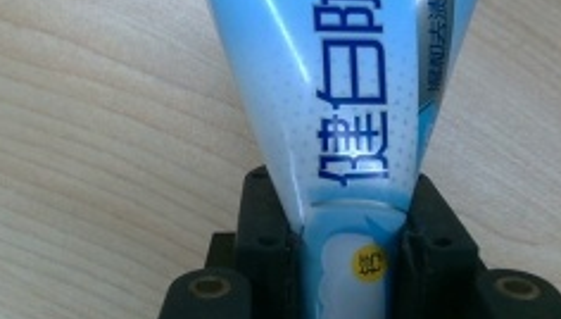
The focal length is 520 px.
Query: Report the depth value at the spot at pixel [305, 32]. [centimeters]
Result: ~7.6 centimeters
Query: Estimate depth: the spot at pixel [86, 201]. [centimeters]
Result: ~16.2 centimeters
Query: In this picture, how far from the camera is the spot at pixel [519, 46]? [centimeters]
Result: ~15.8 centimeters
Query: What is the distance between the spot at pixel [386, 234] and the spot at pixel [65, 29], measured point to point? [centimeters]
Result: ~12.8 centimeters
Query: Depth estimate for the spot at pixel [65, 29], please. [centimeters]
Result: ~16.3 centimeters
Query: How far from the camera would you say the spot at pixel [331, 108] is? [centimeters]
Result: ~7.7 centimeters
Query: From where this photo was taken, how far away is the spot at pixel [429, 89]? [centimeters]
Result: ~7.9 centimeters
